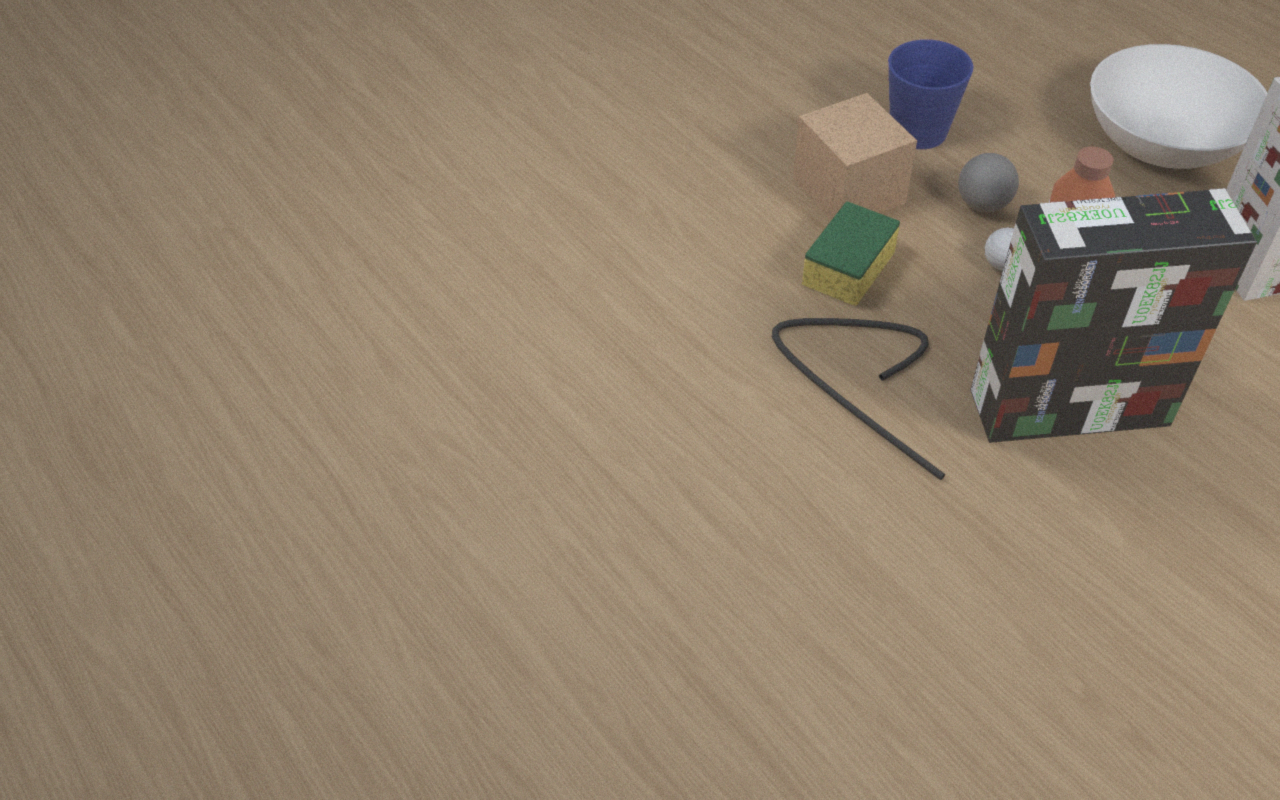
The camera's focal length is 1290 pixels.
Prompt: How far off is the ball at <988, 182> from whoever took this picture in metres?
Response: 1.222 meters

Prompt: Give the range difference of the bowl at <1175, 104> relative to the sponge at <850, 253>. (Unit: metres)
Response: 0.181 meters

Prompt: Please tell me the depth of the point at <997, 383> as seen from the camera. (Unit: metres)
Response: 1.042 meters

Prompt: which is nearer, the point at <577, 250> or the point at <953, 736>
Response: the point at <953, 736>

